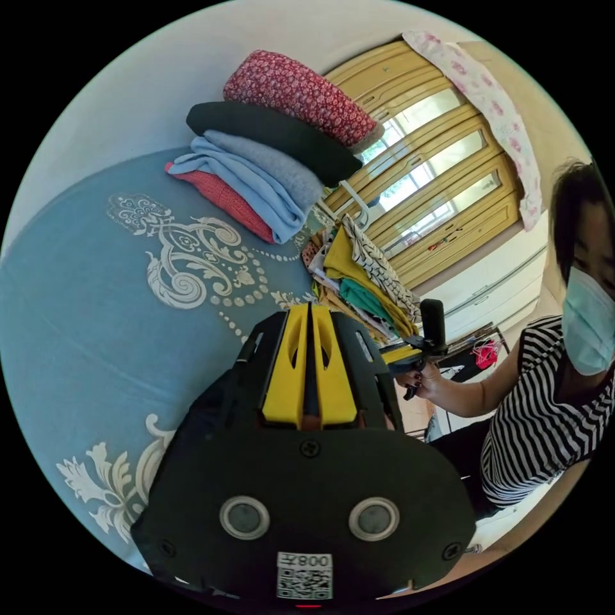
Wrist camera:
**Question:** Say the depth of the spot at pixel [353, 180]. Use mm. Roughly is fine.
**Answer:** 848 millimeters

**Question:** dist the spot at pixel [309, 184] to the spot at pixel [341, 371]? Use mm. Roughly is fine.
**Answer:** 340 millimeters

**Question:** Is the camera closer to the spot at pixel [462, 248] than to the spot at pixel [428, 211]? True or false?
**Answer:** False

**Question:** The spot at pixel [309, 184] vs the spot at pixel [458, 267]: is the first one farther from the camera? True or false?
**Answer:** False

**Question:** Relative to the camera, is the spot at pixel [196, 310] nearer than the spot at pixel [341, 371]? True or false?
**Answer:** False

**Question:** how far away is the spot at pixel [196, 310] from the spot at pixel [462, 248]
Use mm. Roughly is fine.
**Answer:** 1732 millimeters

**Question:** need distance the spot at pixel [428, 211] to the spot at pixel [353, 180]
Use mm. Roughly is fine.
**Answer:** 550 millimeters

